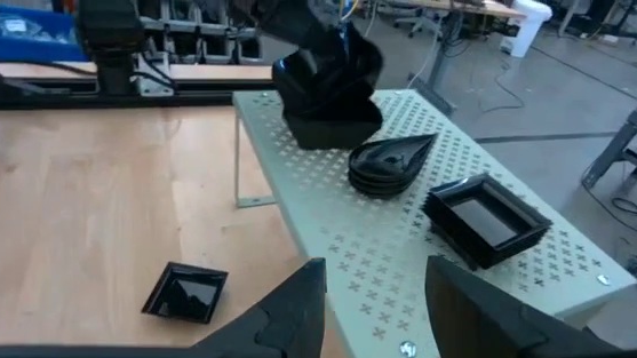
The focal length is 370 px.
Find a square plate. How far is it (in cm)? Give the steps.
Pixel: (486, 219)
Edge pixels: (448, 183), (518, 252)
Apparent size = √((518 − 448)² + (252 − 183)²) = 98 px
Real size ≈ 6.3 cm
Distance from the camera = focal length × real size ÷ apparent size = 370 × 6.3 ÷ 98 = 23.8 cm
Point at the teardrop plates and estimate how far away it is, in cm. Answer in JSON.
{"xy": [389, 164], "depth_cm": 29.3}
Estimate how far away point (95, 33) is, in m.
0.517
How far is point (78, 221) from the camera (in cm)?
41.0
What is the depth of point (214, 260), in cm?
40.5
